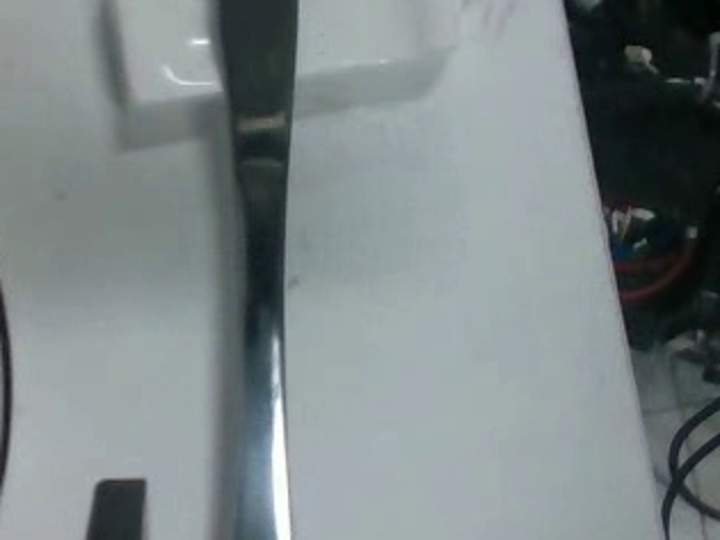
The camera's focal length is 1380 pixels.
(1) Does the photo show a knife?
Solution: Yes.
